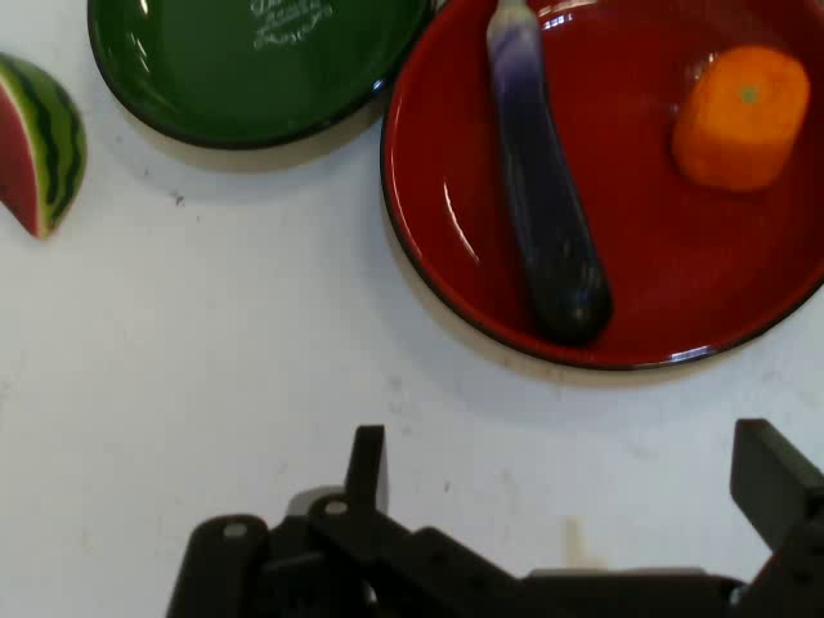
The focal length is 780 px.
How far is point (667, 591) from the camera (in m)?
0.10
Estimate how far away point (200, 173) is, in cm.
48.7
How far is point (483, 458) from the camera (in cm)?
41.1
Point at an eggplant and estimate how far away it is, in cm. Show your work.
Position in the image: (549, 218)
Opposite edges: (503, 182), (567, 166)
Size in the image = sqrt((567 - 503)^2 + (182 - 166)^2) = 66 px
Physical size: about 3.4 cm
Distance from the camera = focal length * physical size / size in the image = 780 * 3.4 / 66 = 40.2 cm
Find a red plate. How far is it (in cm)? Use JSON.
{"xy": [433, 243], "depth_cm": 42.2}
